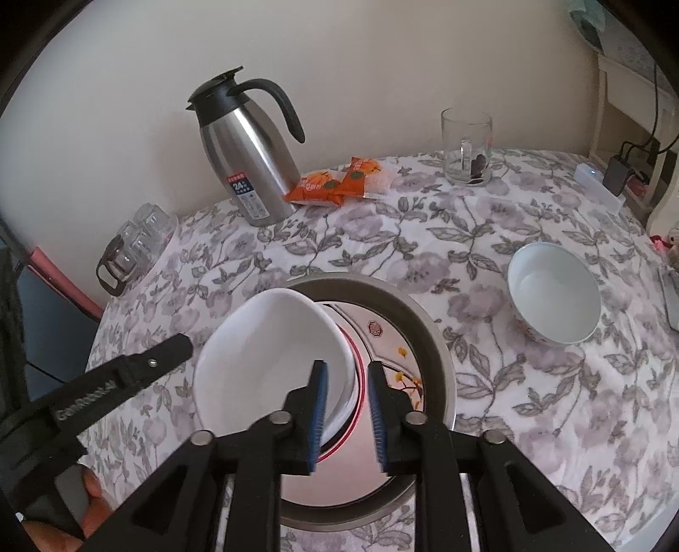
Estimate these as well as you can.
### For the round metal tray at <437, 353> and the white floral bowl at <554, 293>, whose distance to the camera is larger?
the white floral bowl

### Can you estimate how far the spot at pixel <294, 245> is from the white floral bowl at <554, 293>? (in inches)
approximately 13.8 inches

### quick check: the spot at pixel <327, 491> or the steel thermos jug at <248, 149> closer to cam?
the spot at pixel <327, 491>

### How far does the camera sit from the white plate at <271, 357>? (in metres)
approximately 0.174 metres

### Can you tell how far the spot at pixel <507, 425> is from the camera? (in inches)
approximately 7.4 inches

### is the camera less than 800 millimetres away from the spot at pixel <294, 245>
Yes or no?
yes

